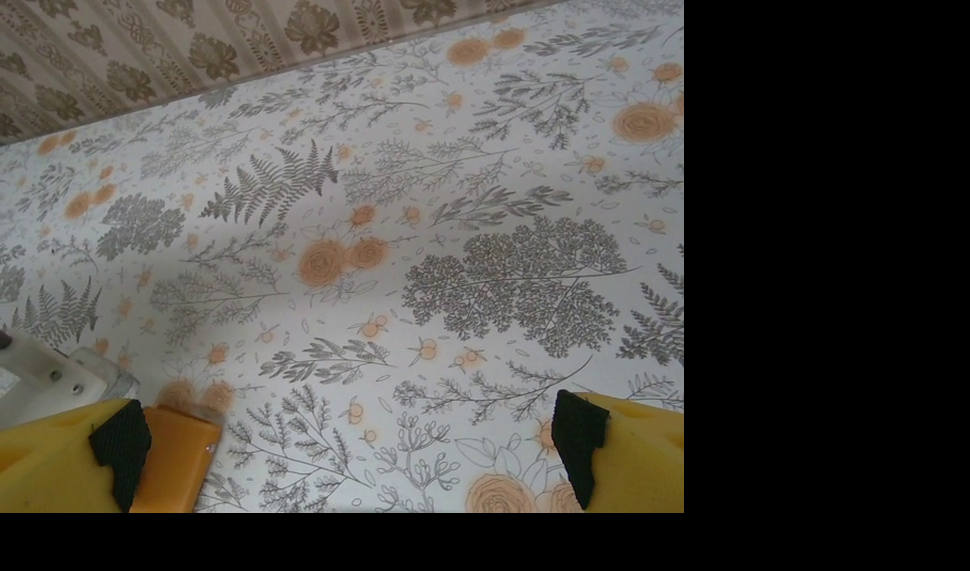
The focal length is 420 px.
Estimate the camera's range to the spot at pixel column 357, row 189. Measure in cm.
approximately 39 centimetres

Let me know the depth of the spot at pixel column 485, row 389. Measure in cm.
approximately 28 centimetres

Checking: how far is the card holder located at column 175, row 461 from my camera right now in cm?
approximately 31 centimetres

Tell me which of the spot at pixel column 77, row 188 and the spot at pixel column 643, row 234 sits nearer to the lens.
the spot at pixel column 643, row 234

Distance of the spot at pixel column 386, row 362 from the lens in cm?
approximately 31 centimetres

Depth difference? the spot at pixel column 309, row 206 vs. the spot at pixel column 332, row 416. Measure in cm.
approximately 10 centimetres

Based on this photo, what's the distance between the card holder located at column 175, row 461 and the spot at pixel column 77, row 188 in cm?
approximately 41 centimetres

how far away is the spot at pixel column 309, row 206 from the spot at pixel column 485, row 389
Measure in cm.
approximately 22 centimetres

